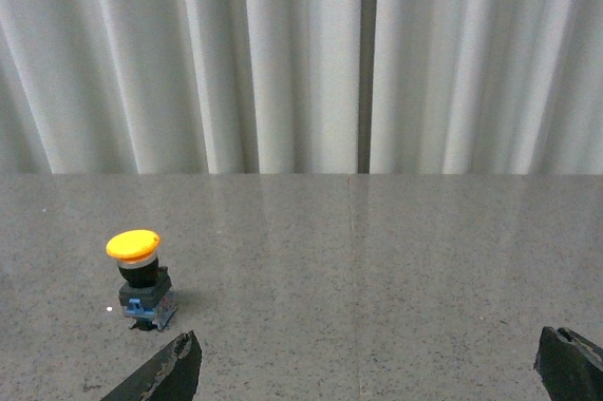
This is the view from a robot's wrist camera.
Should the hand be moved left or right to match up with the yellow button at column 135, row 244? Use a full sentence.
Compared with the jaws, the yellow button at column 135, row 244 is off to the left.
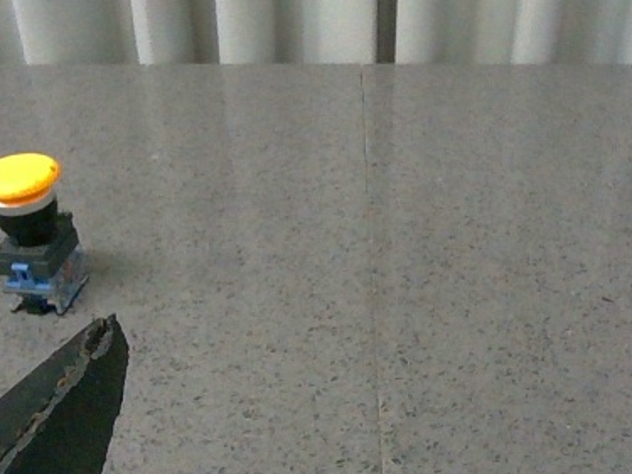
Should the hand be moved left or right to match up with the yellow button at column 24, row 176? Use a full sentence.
Compared with the jaws, the yellow button at column 24, row 176 is off to the left.
